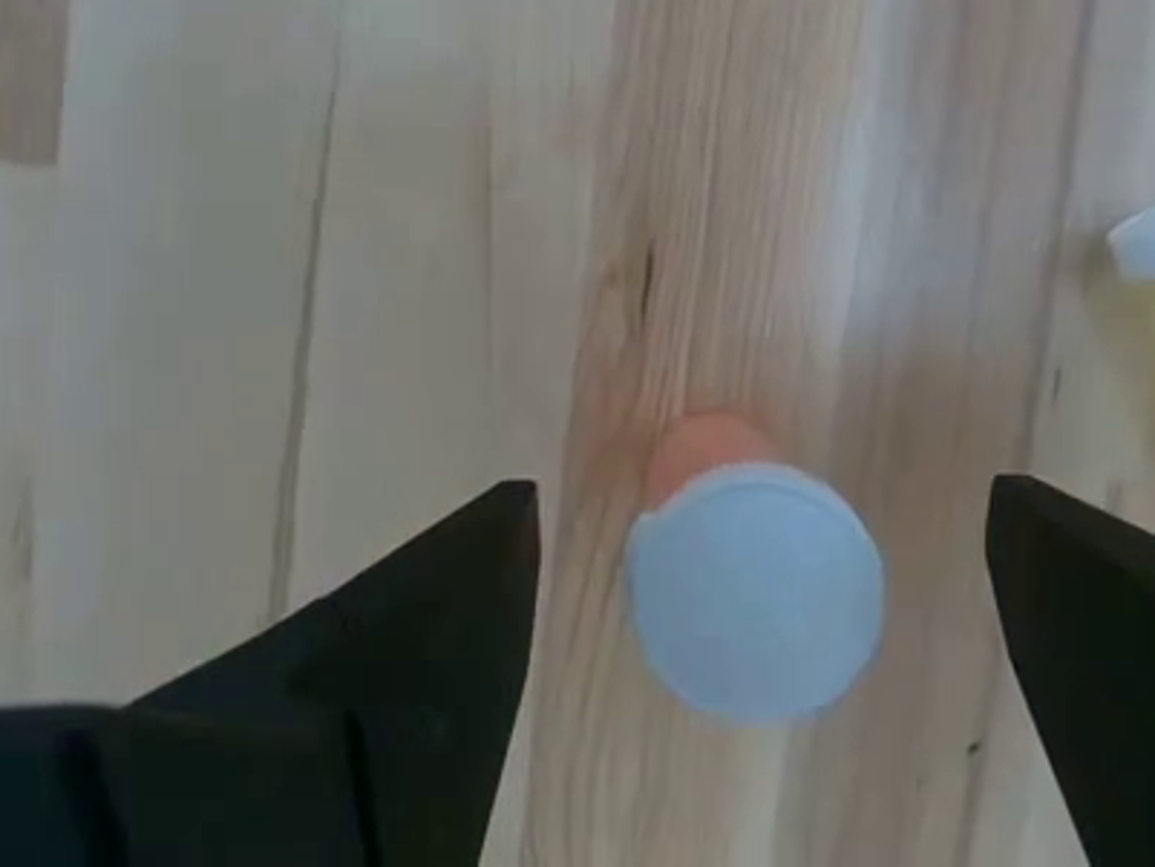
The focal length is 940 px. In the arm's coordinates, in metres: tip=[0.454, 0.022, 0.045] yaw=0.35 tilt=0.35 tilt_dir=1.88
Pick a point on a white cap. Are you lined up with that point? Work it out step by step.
White cap: at (753, 586)
Going straight down, the gripper lands at: (746, 513)
Error right in the picture: about -0.001 m
Error up in the picture: about -0.005 m
Picture right, in the arm's axes = (cos(yaw), sin(yaw)) = (cos(0.35), sin(0.35)) = (0.939, 0.343)
Picture up, in the arm's axes = (-sin(yaw), cos(yaw)) = (-0.343, 0.939)
Move = error right * picture right + error up * picture up = -0.001 * (0.939, 0.343) + (-0.005) * (-0.343, 0.939) = (0.001, -0.005) m
Target = tip + move = (0.454, 0.022) + (0.001, -0.005) = (0.455, 0.017) m
Length of the move = sqrt(0.001^2 + (-0.005)^2) = 0.005 m
Lined up (within 0.02 m)? 0.005 < 0.02, so yes
